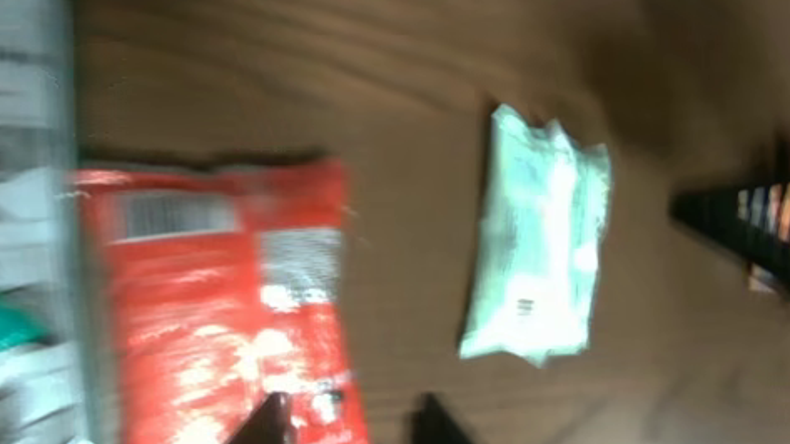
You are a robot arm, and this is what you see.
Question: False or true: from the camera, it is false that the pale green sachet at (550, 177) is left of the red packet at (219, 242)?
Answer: True

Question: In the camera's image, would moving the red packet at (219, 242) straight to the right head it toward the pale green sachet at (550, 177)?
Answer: Yes

